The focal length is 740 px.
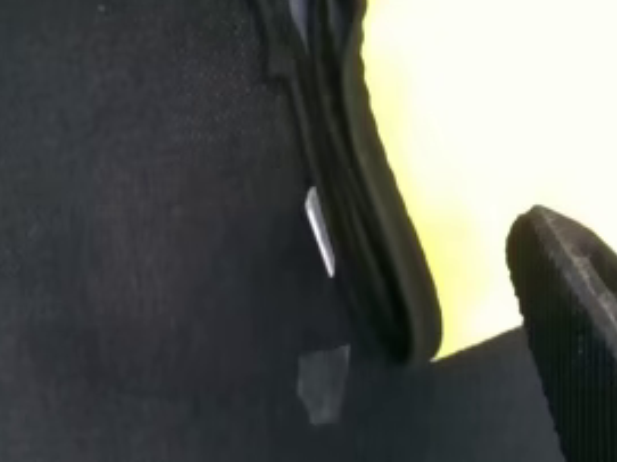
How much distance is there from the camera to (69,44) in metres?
0.216

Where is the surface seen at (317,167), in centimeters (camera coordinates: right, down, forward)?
(0.2, -2.0, 24.3)

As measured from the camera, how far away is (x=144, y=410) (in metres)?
0.232

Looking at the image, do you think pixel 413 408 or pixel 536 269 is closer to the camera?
pixel 536 269

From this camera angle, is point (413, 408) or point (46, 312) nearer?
point (46, 312)

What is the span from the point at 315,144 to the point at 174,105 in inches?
1.84

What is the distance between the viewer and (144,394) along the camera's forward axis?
0.232 m

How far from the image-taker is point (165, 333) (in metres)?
0.233

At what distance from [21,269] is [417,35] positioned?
144mm

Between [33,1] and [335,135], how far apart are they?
3.93 inches

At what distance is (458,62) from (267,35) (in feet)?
0.204

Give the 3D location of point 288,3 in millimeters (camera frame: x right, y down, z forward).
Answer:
(-7, -70, 236)

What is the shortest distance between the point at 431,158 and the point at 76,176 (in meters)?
0.113

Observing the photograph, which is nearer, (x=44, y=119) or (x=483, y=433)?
(x=44, y=119)

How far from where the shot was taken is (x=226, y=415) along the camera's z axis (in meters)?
0.243

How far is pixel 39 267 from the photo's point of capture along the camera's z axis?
0.712ft

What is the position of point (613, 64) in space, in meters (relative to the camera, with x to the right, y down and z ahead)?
(0.098, -0.054, 0.273)

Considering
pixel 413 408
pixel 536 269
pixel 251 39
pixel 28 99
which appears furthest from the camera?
pixel 413 408

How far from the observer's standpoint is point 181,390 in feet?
0.775

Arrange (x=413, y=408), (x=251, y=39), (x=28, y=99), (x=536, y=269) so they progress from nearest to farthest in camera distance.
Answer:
(x=536, y=269) → (x=28, y=99) → (x=251, y=39) → (x=413, y=408)

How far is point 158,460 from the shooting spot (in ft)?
0.771

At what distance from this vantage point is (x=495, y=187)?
10.24 inches
